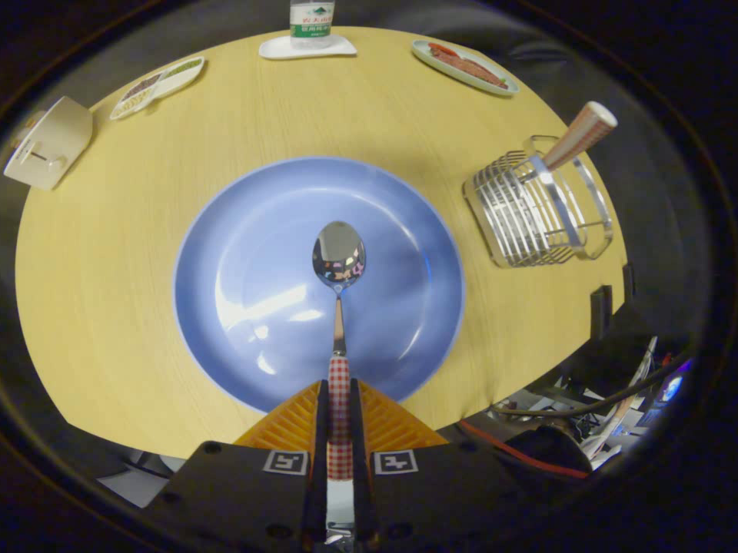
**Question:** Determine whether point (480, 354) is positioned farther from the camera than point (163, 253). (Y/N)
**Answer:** Y

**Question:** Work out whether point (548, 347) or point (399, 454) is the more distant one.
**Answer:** Point (548, 347)

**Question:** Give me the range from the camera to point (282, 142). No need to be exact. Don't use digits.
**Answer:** Eighteen centimetres

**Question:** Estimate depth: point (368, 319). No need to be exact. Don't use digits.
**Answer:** Seventeen centimetres

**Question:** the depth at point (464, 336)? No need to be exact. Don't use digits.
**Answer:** Nineteen centimetres

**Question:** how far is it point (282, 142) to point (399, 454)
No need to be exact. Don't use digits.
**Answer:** Twenty-five centimetres

